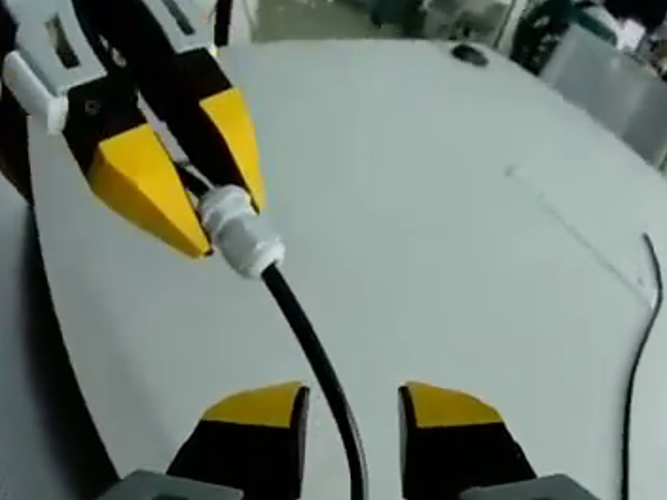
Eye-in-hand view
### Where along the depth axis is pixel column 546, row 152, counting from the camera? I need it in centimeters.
64.6

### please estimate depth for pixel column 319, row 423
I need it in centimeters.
26.0

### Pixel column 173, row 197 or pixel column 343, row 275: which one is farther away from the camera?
pixel column 343, row 275

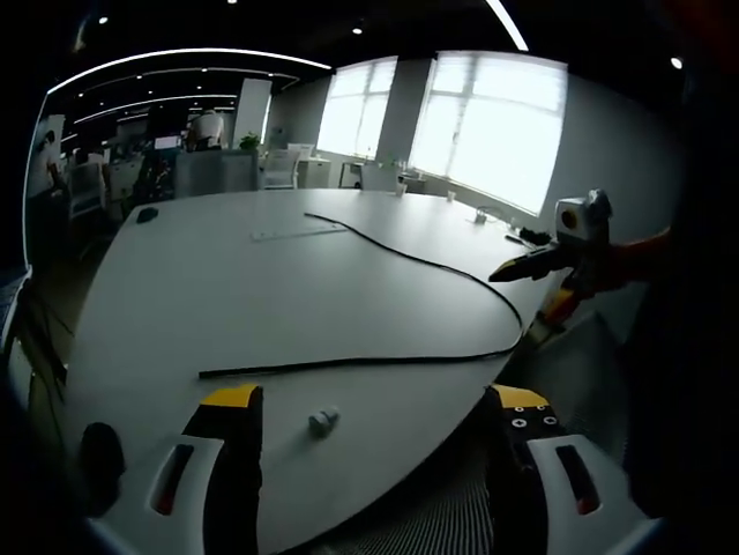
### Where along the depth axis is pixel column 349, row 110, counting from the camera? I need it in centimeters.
384.5

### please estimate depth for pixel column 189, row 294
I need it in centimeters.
33.7

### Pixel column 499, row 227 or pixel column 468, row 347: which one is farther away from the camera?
pixel column 499, row 227

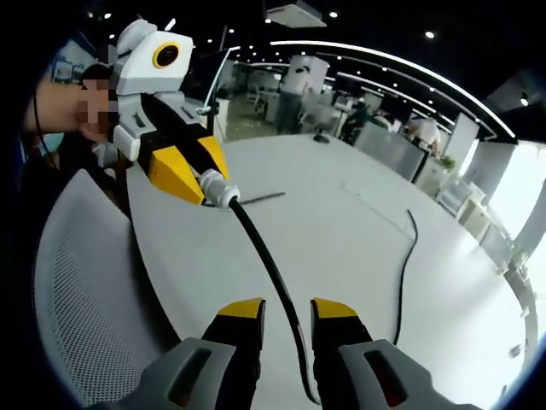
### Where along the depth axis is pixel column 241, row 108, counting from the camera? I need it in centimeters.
428.6

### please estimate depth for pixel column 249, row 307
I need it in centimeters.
8.7

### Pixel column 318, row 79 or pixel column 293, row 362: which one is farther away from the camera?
pixel column 318, row 79

